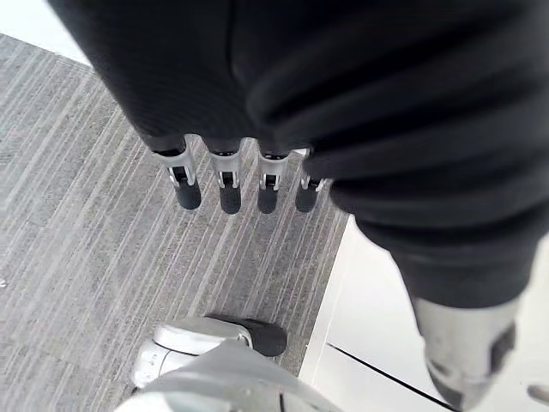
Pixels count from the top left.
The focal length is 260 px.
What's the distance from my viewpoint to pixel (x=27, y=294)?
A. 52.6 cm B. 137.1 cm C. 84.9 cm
A
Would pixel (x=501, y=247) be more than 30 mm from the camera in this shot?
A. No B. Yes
B
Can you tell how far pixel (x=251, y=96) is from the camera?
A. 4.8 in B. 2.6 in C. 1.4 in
B
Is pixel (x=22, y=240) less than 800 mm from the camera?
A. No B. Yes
B
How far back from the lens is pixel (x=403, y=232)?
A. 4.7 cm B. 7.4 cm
B
